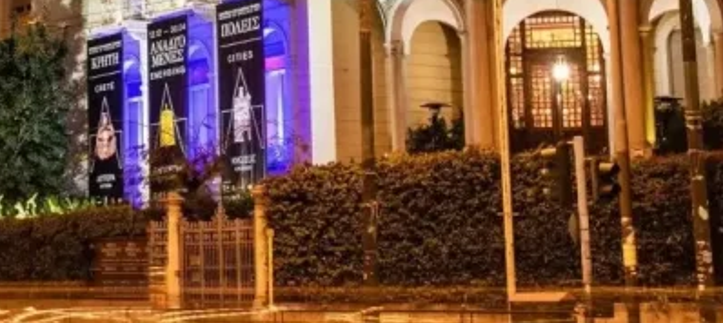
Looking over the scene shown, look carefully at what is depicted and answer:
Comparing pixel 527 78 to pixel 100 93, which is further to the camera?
pixel 100 93

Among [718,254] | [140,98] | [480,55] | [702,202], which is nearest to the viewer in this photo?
[702,202]

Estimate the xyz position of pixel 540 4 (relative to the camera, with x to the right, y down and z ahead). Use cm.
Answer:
(413, -366, 3223)

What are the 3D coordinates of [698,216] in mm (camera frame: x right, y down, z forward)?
(4172, 677, 17651)

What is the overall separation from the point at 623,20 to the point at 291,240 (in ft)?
28.5

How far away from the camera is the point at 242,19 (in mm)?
33803

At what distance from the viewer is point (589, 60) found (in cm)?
3237

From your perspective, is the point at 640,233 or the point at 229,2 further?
the point at 229,2

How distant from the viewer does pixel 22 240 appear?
3264 centimetres

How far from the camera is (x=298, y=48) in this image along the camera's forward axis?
3299cm

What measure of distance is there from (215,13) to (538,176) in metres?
12.7

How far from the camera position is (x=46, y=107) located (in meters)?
37.9

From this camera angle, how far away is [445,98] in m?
34.2

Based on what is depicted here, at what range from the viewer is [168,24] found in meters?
36.4

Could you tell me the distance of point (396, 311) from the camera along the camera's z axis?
71.6 ft

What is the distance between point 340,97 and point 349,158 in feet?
6.10

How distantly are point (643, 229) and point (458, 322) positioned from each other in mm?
5121

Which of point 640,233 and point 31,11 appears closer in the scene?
point 640,233

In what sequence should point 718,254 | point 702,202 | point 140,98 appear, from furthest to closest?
point 140,98, point 718,254, point 702,202

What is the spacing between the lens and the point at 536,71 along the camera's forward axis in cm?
3259

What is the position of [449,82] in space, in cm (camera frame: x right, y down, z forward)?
(217, -197, 3431)

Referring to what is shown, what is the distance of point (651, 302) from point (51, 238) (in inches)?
597

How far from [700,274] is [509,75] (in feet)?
49.6
